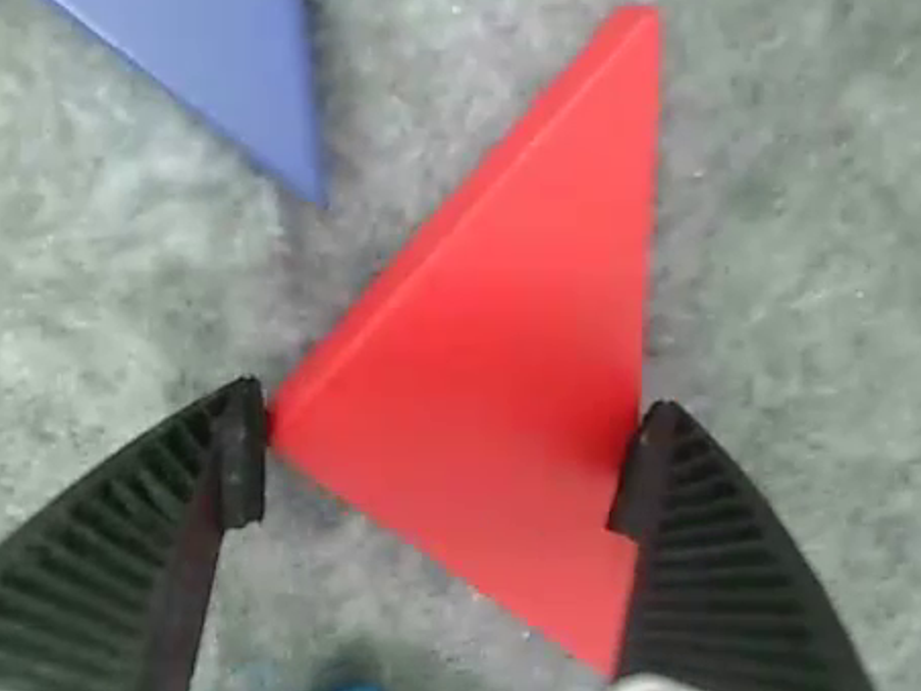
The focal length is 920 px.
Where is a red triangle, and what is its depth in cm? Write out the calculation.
Location: (463, 408)
Opposite edges: (339, 324), (642, 341)
Size in pixels = sqrt((642 - 339)^2 + (341 - 324)^2) = 303 px
True size ≈ 3.7 cm
Distance from the camera = focal length * true size / size in pixels = 920 * 3.7 / 303 = 11.2 cm
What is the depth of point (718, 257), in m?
0.12
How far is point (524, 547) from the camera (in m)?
0.12
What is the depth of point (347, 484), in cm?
11.4
